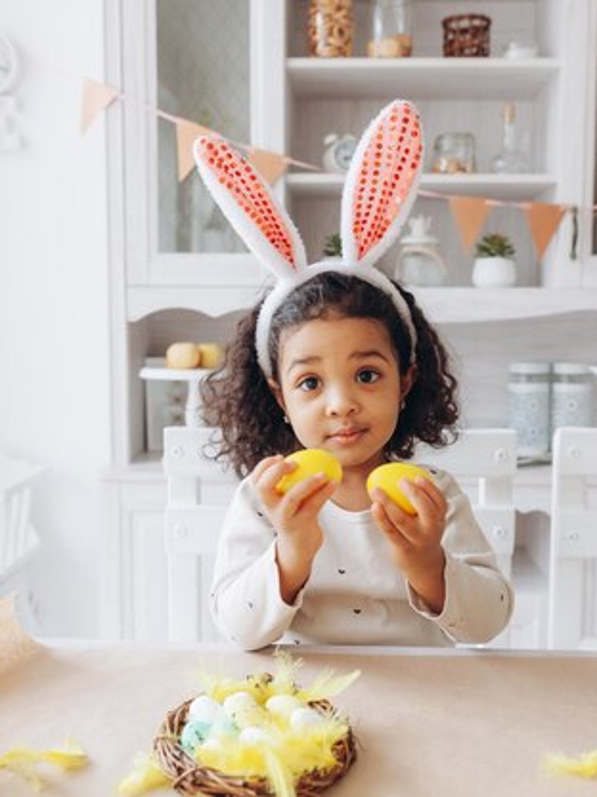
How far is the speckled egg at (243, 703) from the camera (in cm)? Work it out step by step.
Edge pixels: (222, 705), (259, 705)
Actual size ≈ 2.6 cm
Apparent size = 259 − 222 = 37 px
Focal length ≈ 890 px
Depth = focal length × actual size ÷ apparent size = 890 × 2.6 ÷ 37 = 62.5 cm
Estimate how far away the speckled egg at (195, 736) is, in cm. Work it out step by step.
Edge pixels: (191, 722), (192, 755)
Actual size ≈ 2.2 cm
Apparent size = √((192 − 191)² + (755 − 722)²) = 33 px
Depth = focal length × actual size ÷ apparent size = 890 × 2.2 ÷ 33 = 59.3 cm
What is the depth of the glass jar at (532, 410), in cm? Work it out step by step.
Edge pixels: (529, 362), (529, 459)
Actual size ≈ 22.1 cm
Apparent size = 459 − 362 = 97 px
Depth = focal length × actual size ÷ apparent size = 890 × 22.1 ÷ 97 = 202.8 cm
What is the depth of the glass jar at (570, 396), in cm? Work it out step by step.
Edge pixels: (573, 363), (573, 427)
Actual size ≈ 14.5 cm
Apparent size = 427 − 363 = 64 px
Depth = focal length × actual size ÷ apparent size = 890 × 14.5 ÷ 64 = 201.6 cm
